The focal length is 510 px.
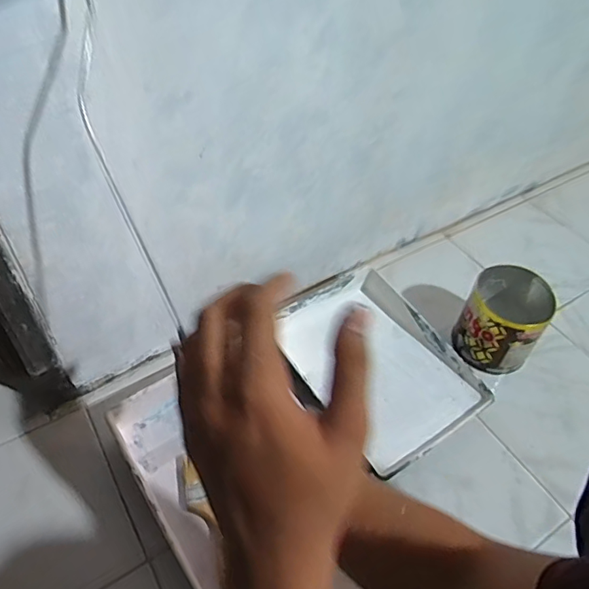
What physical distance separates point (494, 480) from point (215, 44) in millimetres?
831

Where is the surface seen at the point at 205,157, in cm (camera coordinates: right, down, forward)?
(-13.4, -20.6, 76.1)

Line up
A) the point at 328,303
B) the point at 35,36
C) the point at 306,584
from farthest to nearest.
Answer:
the point at 328,303
the point at 35,36
the point at 306,584

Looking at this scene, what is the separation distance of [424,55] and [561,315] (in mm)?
688

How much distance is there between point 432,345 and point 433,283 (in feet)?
0.848

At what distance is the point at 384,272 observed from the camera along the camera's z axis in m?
1.233

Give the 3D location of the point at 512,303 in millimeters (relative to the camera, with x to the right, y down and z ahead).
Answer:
(465, 20, 1079)

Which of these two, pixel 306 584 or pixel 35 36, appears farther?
pixel 35 36

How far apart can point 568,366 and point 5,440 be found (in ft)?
3.762

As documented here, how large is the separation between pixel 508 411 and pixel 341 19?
78.4 cm

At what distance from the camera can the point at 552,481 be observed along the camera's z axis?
0.899m

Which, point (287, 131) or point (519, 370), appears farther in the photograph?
point (519, 370)

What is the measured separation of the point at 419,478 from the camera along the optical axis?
2.902 ft

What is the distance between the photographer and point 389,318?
110.4cm

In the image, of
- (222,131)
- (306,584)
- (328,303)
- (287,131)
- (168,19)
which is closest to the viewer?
(306,584)

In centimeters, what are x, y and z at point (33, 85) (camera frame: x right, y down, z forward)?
(-29.0, -23.2, 56.2)

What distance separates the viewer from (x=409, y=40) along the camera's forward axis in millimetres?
843

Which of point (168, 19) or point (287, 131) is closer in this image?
point (168, 19)

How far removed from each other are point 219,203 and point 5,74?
14.23 inches

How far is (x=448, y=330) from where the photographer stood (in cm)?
113.2

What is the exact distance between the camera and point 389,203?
115.2 centimetres

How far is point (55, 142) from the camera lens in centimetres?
61.9

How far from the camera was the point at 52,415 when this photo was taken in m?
0.928
